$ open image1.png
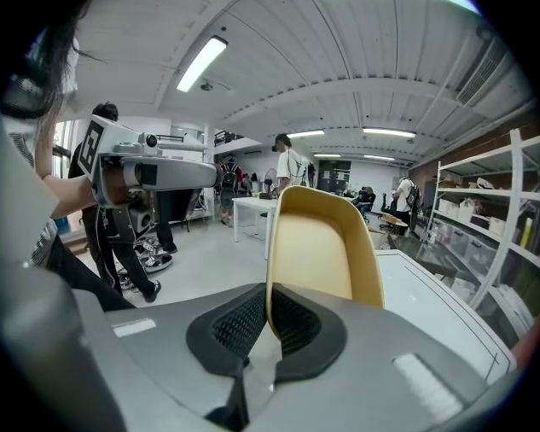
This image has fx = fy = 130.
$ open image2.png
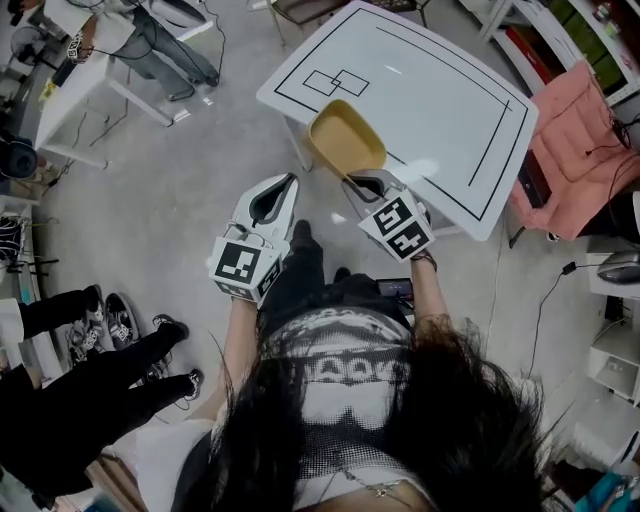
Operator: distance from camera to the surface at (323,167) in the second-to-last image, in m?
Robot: 6.01 m
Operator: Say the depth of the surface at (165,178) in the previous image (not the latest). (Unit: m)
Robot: 0.10 m
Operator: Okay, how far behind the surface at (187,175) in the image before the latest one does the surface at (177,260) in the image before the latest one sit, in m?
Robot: 1.43 m
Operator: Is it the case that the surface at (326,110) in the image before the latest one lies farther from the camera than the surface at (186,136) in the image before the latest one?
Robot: no
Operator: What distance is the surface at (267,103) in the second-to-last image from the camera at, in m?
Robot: 2.36 m
